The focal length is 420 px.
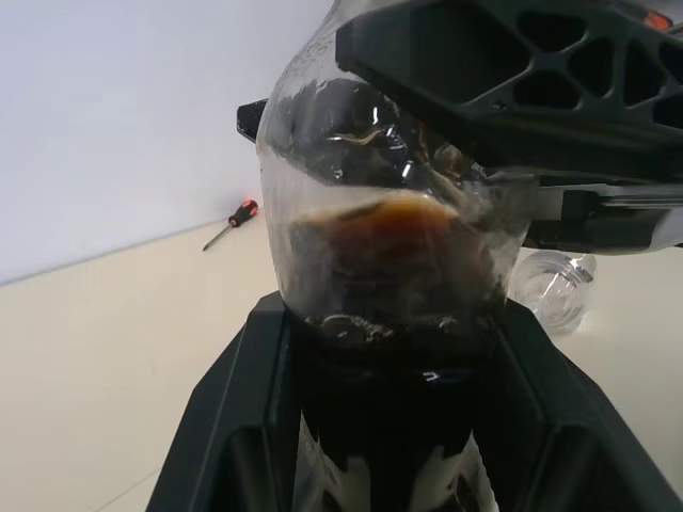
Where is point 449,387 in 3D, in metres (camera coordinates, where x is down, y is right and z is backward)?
(0.021, 0.017, -0.068)

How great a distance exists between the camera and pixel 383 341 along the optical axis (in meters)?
0.065

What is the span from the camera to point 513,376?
64mm

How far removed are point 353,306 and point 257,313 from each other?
0.071 feet

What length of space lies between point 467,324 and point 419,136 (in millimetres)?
30

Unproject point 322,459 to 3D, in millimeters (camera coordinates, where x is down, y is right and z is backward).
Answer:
(37, -4, -77)

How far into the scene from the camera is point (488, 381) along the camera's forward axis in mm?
71

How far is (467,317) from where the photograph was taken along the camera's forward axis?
0.213ft

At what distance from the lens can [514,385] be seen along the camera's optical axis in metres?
0.063

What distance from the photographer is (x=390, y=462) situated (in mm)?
71

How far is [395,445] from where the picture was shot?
70mm

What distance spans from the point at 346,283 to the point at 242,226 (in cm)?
62.1

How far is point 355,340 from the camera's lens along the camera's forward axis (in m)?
0.065

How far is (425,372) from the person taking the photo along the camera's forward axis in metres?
0.066

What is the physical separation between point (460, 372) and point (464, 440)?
0.050 ft

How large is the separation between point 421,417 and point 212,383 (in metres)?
0.034

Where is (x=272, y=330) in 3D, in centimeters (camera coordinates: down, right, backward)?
(1.2, -1.2, -7.3)
